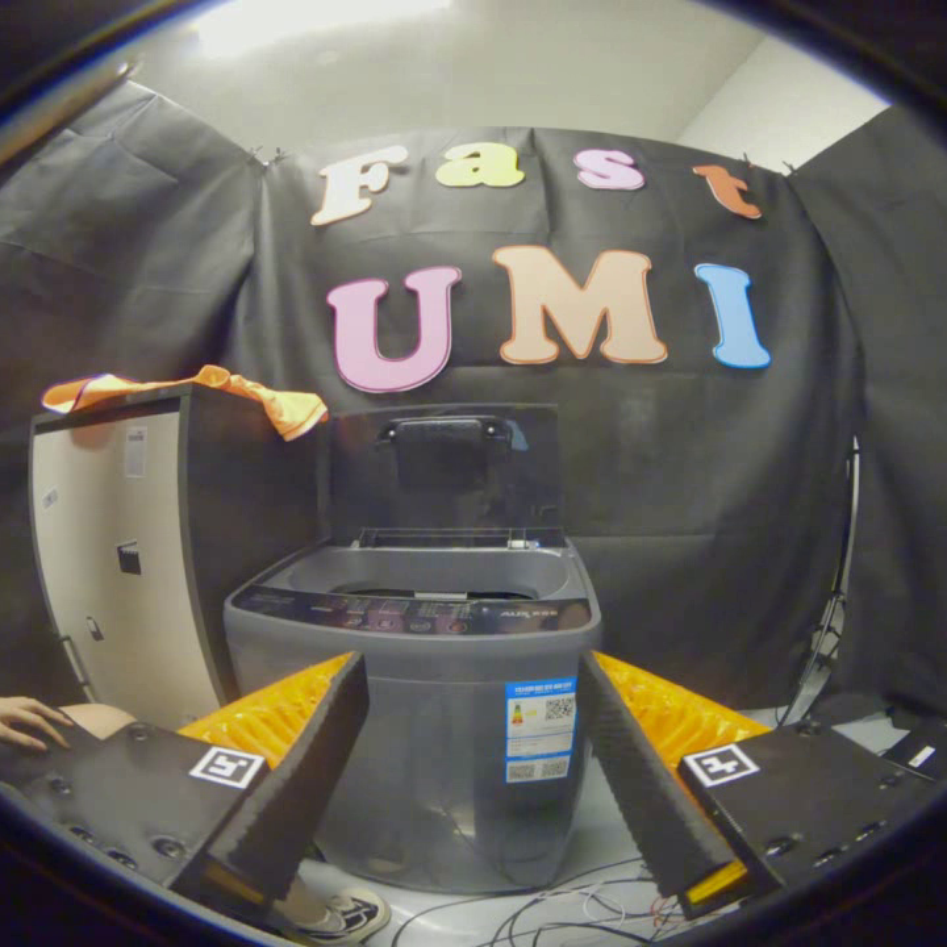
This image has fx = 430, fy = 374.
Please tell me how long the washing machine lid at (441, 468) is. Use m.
About 0.349 m.
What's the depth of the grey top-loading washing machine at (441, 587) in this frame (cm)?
It's roughly 59.6 cm from the lens.
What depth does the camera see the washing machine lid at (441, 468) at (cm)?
That's 61.9 cm.
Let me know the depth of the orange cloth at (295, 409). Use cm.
Depth: 50.7 cm.
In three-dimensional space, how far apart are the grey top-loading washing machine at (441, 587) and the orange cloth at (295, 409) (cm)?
Straight line: 34.2 cm.
